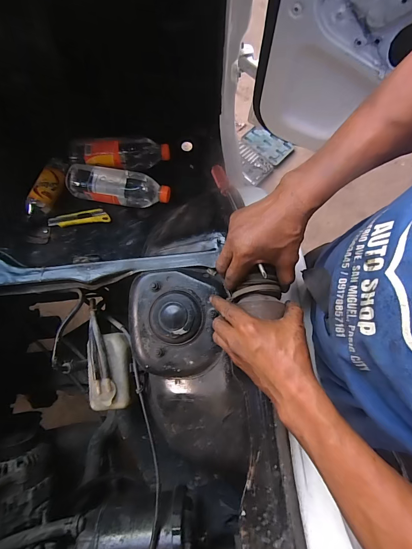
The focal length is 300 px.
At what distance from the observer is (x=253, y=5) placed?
24.19 inches

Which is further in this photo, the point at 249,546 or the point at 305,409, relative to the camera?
the point at 249,546

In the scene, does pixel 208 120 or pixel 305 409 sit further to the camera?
pixel 208 120

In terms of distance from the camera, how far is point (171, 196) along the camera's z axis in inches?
29.37

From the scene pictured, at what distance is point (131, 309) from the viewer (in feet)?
1.619

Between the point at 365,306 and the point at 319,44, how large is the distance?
0.582 meters

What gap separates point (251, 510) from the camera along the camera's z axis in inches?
16.15

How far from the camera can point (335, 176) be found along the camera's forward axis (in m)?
0.336

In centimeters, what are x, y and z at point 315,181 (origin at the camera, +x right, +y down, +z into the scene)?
(12.6, -10.7, 34.5)

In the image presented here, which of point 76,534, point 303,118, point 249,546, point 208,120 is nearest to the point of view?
point 249,546

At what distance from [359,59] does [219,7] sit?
1.033 ft

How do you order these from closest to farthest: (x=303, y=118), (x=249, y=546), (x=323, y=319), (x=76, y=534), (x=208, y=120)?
1. (x=323, y=319)
2. (x=249, y=546)
3. (x=76, y=534)
4. (x=303, y=118)
5. (x=208, y=120)

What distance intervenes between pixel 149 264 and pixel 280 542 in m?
0.433

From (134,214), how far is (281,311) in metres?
0.508

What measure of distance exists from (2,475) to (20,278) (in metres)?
0.322

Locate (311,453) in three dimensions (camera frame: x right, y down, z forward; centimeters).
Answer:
(10.5, 17.8, 29.9)

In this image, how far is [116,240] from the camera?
74.2 cm

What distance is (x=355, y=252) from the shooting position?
30.1cm

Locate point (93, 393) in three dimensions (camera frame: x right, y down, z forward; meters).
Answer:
(-0.196, 0.208, 0.523)

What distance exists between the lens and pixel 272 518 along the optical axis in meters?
0.408

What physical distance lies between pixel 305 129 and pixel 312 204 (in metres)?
0.540

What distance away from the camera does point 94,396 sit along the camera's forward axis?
521 mm

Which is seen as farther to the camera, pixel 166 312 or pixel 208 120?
pixel 208 120
